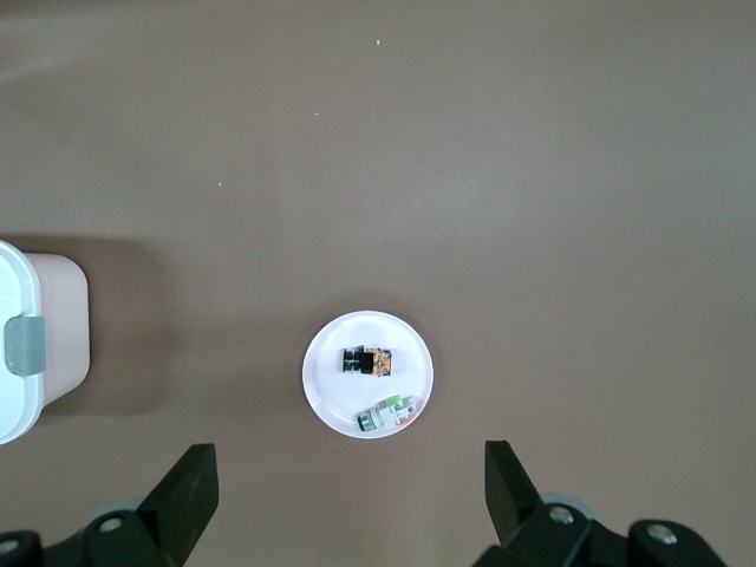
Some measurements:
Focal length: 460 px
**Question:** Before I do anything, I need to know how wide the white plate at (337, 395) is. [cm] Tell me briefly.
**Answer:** The physical width of the white plate at (337, 395) comes out to 18 cm.

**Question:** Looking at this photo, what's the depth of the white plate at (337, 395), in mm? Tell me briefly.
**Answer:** From where the picture was taken, the white plate at (337, 395) is about 660 mm away.

